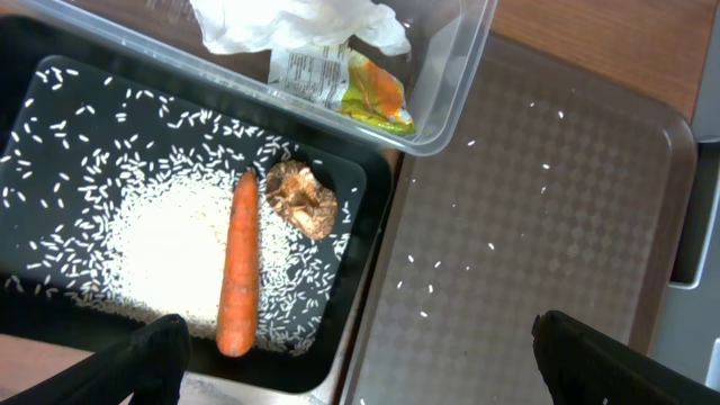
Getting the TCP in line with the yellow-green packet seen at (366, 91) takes 3 mm right and 29 mm up.
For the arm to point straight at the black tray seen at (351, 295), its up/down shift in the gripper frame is 123 mm down.
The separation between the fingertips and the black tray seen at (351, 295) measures 202 mm.
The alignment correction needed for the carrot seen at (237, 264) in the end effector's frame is 89 mm left and 83 mm down.
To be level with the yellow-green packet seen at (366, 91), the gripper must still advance 195 mm.
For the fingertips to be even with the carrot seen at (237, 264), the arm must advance 145 mm.
